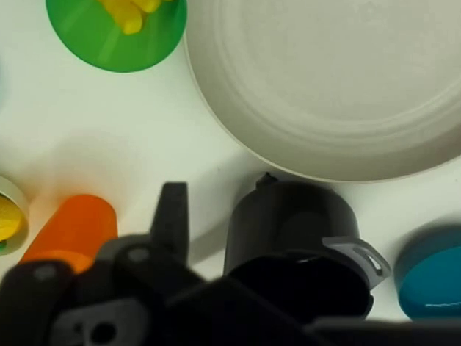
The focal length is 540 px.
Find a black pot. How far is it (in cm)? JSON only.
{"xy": [300, 257], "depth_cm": 39.6}
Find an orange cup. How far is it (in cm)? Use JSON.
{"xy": [78, 228], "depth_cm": 42.5}
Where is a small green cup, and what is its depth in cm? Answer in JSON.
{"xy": [117, 51], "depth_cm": 32.9}
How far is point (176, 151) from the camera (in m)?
0.44
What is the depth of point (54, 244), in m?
0.41
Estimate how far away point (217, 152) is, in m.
0.44
